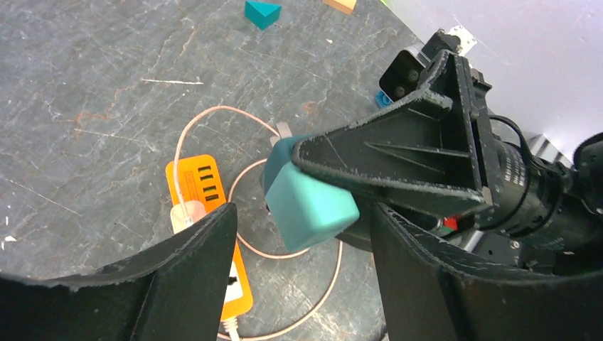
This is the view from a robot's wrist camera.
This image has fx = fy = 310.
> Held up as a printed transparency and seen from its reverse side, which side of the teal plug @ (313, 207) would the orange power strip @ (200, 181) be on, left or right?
right
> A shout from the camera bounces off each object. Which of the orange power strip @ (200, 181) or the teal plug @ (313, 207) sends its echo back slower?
the orange power strip
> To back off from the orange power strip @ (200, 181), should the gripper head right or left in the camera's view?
right
